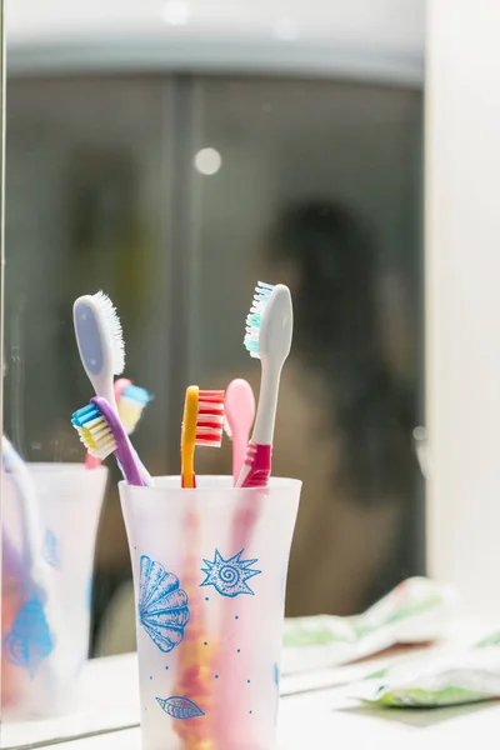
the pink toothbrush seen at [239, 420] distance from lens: 24.5 in
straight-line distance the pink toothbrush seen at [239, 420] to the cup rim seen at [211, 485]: 1.2 in
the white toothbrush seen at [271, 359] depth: 22.4 in
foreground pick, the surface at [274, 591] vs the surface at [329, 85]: The surface at [274, 591]
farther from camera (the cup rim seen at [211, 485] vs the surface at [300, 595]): The surface at [300, 595]
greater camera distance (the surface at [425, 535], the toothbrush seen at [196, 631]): The surface at [425, 535]
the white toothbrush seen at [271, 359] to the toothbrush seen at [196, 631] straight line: 4.3 in
